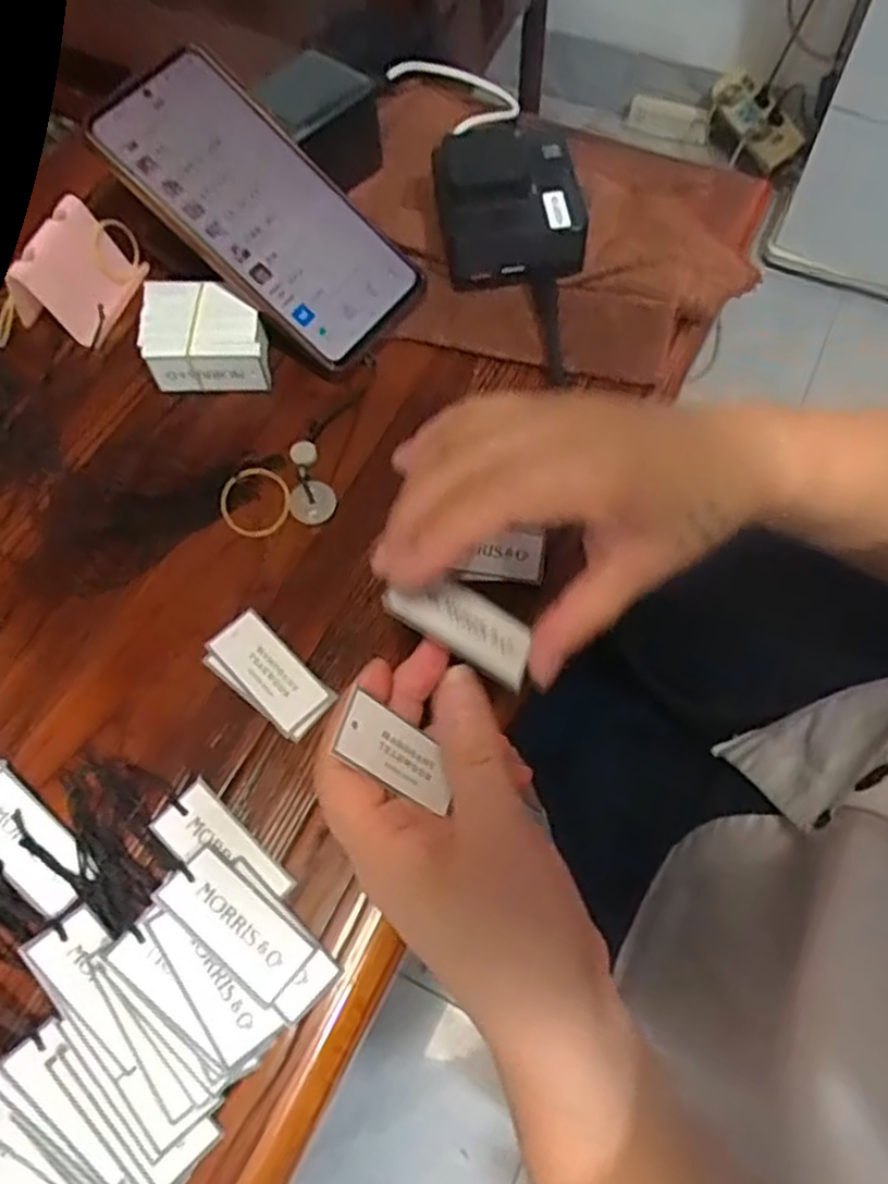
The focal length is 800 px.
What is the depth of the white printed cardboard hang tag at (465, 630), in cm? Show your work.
Edges: (385, 591), (524, 679)
Physical span across the line of sight ~ 5.9 cm
Span in the image = sqrt((524 - 385)**2 + (679 - 591)**2) = 165 px
Depth = focal length * physical span / span in the image = 800 * 5.9 / 165 = 28.6 cm
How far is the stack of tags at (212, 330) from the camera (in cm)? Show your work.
Edges: (136, 338), (267, 338)
Physical span across the line of sight ~ 6.6 cm
Span in the image = 267 - 136 = 131 px
Depth = focal length * physical span / span in the image = 800 * 6.6 / 131 = 40.3 cm
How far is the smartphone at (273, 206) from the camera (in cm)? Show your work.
Edges: (128, 83), (375, 339)
Physical span across the line of sight ~ 17.6 cm
Span in the image = sqrt((375 - 128)**2 + (339 - 83)**2) = 356 px
Depth = focal length * physical span / span in the image = 800 * 17.6 / 356 = 39.6 cm
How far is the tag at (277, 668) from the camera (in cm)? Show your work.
Edges: (221, 630), (314, 724)
Physical span across the line of sight ~ 5.7 cm
Span in the image = sqrt((314 - 221)**2 + (724 - 630)**2) = 132 px
Depth = focal length * physical span / span in the image = 800 * 5.7 / 132 = 34.5 cm
